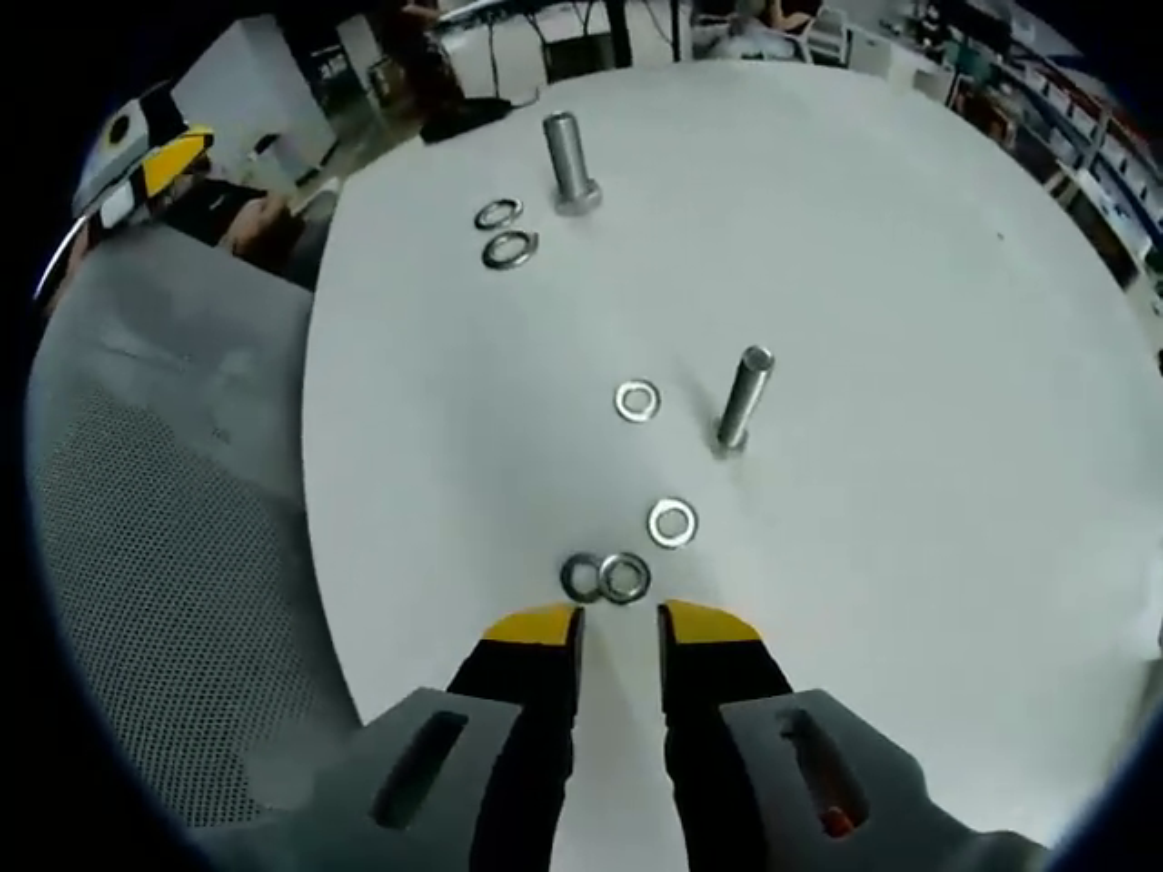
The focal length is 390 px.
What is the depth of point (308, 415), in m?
0.191
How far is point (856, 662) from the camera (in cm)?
10.8
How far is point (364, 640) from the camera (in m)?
0.136
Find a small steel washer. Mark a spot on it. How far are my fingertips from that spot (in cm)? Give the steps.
Where the fingertips would meet: at (638, 592), depth ≈ 12.8 cm
Small steel washer: at (667, 504), depth ≈ 14.3 cm
Forward = object depth - fingertip depth = 14.3 - 12.8 = 1.5 cm
Right of the fingertips ≈ 1.2 cm
Down from the fingertips ≈ -2.9 cm
Straight-line distance = sqrt(forward^2 + right^2 + down^2) = sqrt(1.5^2 + 1.2^2 + (-2.9)^2) = 3.5 cm
